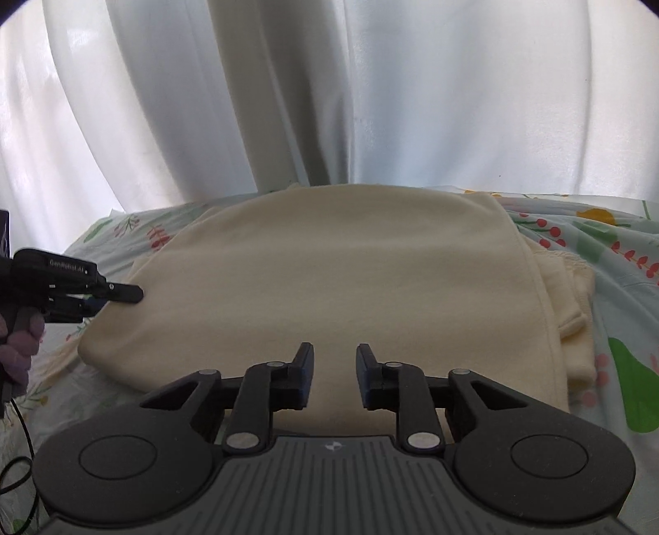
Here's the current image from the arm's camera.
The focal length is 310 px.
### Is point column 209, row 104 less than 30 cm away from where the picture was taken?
No.

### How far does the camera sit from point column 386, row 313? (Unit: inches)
About 7.7 in.

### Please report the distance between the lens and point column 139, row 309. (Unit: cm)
22.1 cm.

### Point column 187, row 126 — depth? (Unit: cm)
38.5 cm or so.

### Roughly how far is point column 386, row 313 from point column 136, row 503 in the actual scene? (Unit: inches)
Around 7.0 in.

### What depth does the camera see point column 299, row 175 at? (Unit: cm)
42.6 cm from the camera.

